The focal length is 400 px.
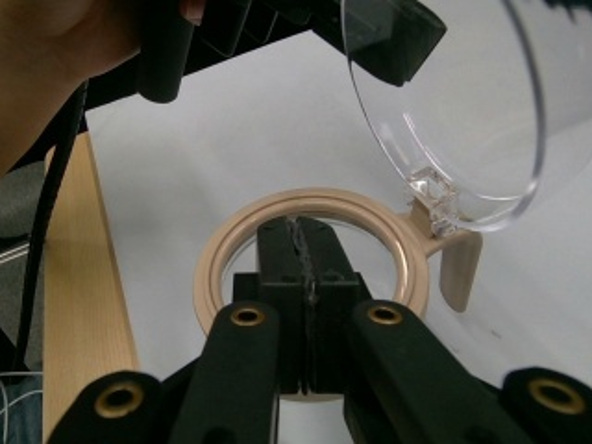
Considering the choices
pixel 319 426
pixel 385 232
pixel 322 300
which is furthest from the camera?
pixel 319 426

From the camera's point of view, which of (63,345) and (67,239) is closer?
(63,345)

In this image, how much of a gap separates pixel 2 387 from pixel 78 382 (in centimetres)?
7.8

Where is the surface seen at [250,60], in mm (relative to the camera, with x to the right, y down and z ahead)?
(-51, -179, 441)

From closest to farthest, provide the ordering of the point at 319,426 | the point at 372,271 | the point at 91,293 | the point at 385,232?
the point at 385,232
the point at 319,426
the point at 372,271
the point at 91,293

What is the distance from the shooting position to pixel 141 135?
368mm

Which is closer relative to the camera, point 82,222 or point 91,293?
point 91,293

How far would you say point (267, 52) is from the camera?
44.9 centimetres

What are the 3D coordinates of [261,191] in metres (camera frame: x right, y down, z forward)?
(-0.026, -0.023, 0.300)

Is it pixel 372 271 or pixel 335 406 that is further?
pixel 372 271

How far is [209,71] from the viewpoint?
0.438 metres

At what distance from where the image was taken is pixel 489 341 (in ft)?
0.683

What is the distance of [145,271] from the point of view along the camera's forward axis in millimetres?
260

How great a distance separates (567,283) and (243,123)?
0.866ft

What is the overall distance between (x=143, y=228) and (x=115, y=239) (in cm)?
2.2

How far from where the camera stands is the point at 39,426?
24.0 cm

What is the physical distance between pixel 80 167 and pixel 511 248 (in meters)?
0.360

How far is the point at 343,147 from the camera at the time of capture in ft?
1.058

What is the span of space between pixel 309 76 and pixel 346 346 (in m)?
0.367

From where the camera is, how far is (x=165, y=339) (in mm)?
225

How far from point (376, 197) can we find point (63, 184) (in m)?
0.283

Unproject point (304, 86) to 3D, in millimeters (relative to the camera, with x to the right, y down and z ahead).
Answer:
(7, -132, 392)

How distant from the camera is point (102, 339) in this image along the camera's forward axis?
0.810 ft
